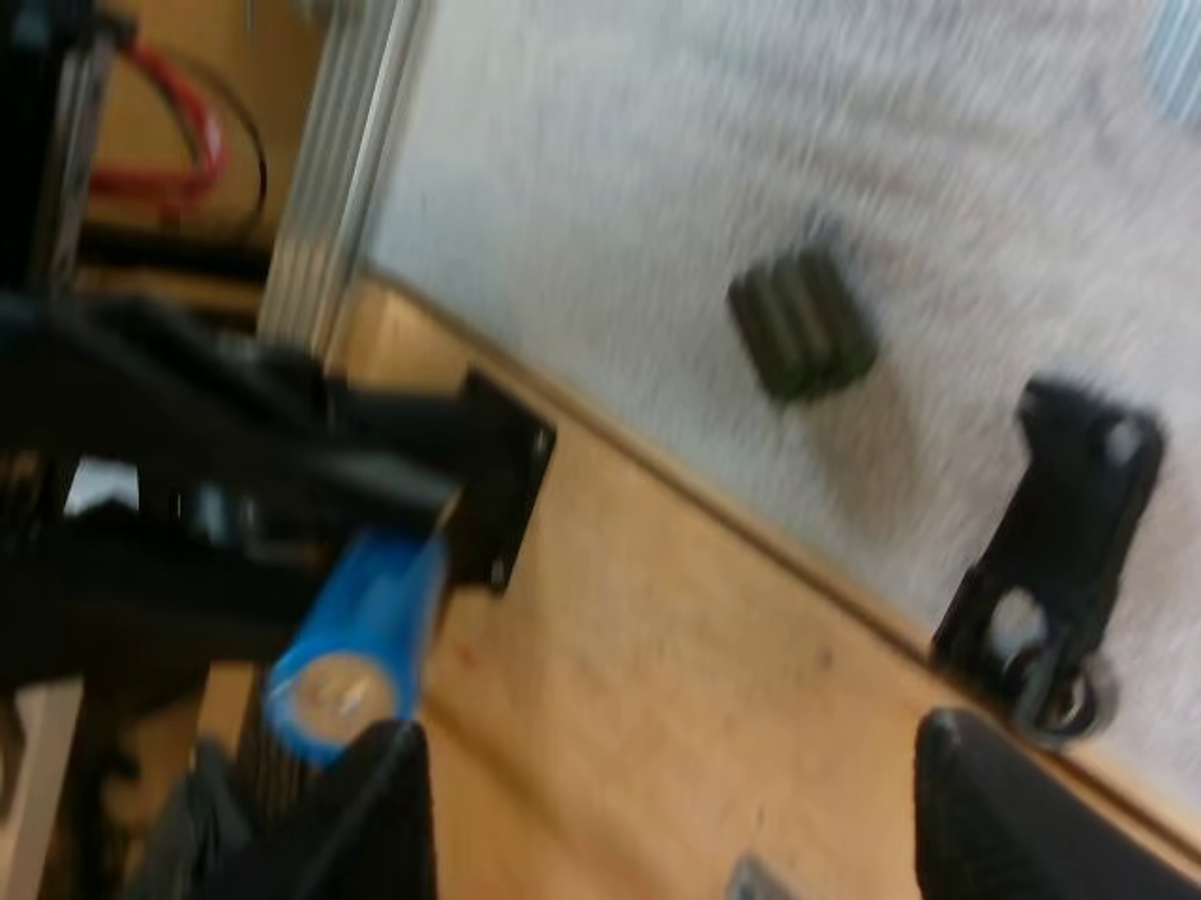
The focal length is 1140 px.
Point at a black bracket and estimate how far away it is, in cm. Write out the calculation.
Pixel: (1057, 552)
Edges: (1008, 713), (1108, 404)
Span in pixels = sqrt((1108 - 1008)^2 + (713 - 404)^2) = 325 px
Real span ≈ 9.1 cm
Depth = focal length * real span / span in pixels = 1140 * 9.1 / 325 = 31.9 cm
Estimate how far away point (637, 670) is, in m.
0.470
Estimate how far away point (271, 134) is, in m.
1.478
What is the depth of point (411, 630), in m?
0.163
